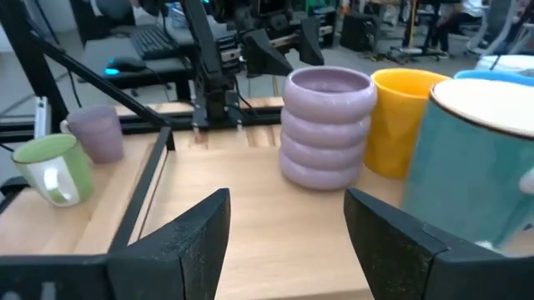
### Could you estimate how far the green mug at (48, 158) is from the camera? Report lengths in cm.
40 cm

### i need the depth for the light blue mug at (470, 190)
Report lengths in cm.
17 cm

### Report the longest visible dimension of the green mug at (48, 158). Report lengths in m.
0.12 m

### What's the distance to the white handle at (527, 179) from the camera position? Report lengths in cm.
15 cm

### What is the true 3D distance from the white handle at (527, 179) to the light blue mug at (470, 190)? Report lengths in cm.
3 cm

